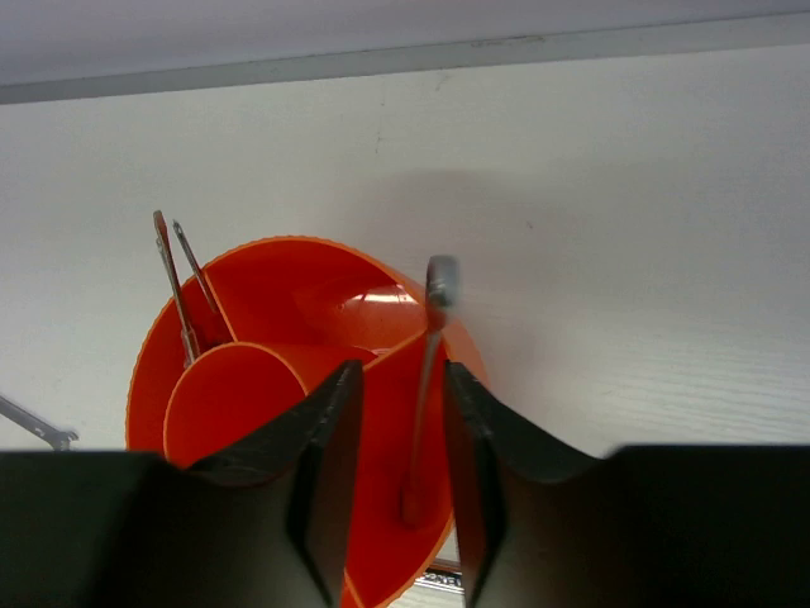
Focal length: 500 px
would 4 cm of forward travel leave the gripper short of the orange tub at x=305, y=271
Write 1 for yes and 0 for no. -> 1
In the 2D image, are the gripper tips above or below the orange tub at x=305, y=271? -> Below.
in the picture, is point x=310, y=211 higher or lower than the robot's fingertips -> Higher.
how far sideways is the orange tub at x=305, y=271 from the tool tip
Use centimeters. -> Left by 4.5 cm.
